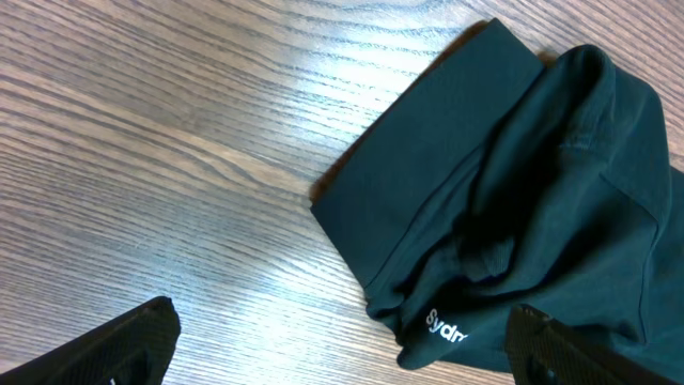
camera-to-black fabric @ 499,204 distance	203 mm
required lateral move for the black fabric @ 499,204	right
